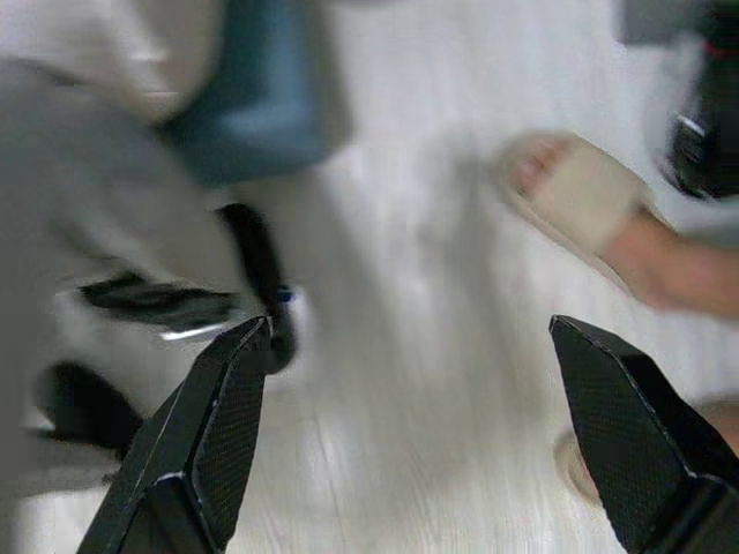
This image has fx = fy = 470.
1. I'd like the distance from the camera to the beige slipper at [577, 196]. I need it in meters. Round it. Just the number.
0.53
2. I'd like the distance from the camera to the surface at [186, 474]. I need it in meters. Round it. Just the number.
0.07
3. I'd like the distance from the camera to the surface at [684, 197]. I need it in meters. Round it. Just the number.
0.58
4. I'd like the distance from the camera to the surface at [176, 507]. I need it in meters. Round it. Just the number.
0.07
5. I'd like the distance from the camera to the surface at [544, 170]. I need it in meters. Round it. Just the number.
0.54
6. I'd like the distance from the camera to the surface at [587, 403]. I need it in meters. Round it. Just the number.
0.10
